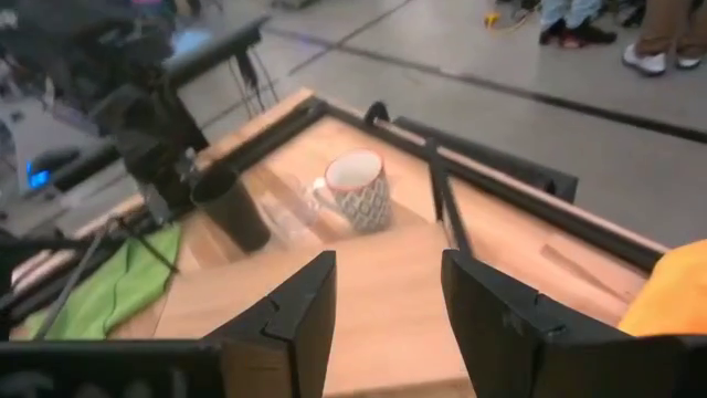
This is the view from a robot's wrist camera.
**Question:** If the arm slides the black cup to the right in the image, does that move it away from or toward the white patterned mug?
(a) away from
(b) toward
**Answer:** b

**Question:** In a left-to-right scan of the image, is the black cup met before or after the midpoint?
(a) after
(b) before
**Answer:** b

